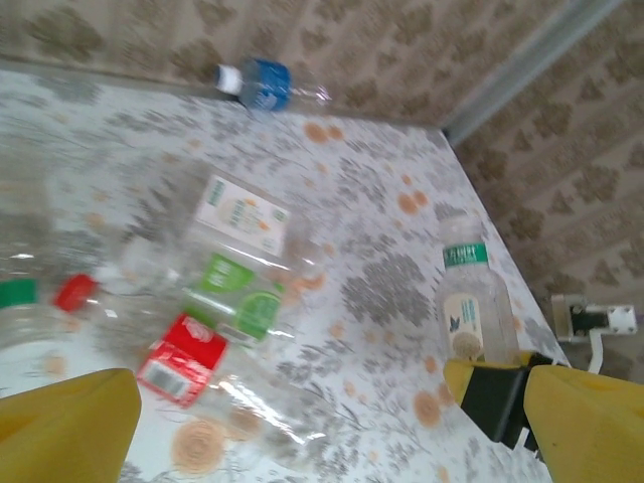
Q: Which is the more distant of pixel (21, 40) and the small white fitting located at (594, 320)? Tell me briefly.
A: Probably pixel (21, 40).
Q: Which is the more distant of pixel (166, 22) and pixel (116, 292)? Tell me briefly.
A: Probably pixel (166, 22).
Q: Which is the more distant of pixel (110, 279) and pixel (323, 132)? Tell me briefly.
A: Probably pixel (323, 132).
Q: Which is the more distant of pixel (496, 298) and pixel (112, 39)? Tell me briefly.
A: Probably pixel (112, 39).
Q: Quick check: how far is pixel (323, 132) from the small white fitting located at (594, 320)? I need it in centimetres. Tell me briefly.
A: Around 43.7cm.
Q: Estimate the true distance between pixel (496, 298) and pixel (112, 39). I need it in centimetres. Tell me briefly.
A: Roughly 48.2cm in a straight line.
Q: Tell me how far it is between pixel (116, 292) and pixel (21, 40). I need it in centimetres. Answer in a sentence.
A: It comes to 29.2cm.
